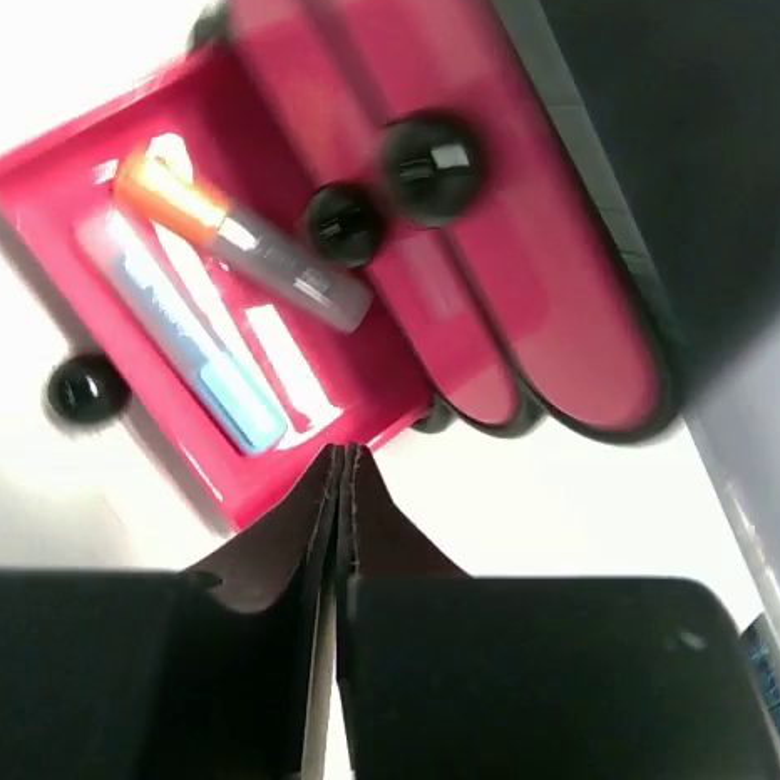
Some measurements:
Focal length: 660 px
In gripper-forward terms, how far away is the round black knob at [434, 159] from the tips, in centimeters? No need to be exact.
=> Roughly 6 cm ahead of the tips.
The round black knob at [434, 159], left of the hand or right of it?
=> I'd say right.
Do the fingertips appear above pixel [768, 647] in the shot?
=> Yes.
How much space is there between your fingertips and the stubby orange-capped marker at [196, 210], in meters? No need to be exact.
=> About 0.16 m straight-line.
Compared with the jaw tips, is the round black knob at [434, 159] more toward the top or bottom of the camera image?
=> The round black knob at [434, 159] is nearer the top of the camera image than the jaw tips.
